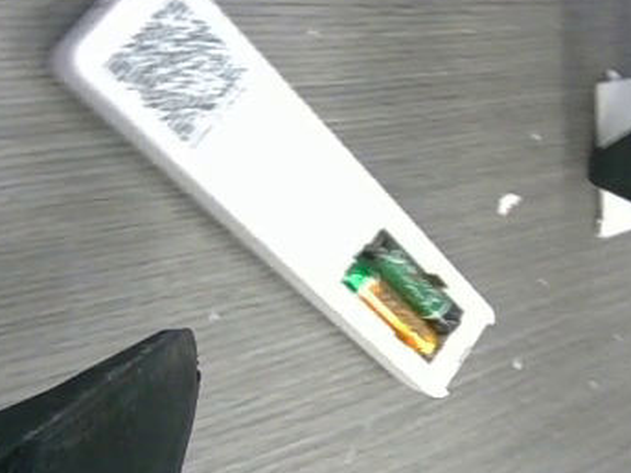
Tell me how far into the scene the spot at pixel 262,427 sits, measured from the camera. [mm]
~243 mm.
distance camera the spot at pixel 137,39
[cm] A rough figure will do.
~19 cm.
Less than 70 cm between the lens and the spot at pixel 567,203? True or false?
True.
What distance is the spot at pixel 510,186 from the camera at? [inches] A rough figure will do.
~11 in.
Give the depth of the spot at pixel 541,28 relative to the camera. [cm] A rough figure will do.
~28 cm.
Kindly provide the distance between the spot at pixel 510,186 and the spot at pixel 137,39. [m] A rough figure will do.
~0.15 m.
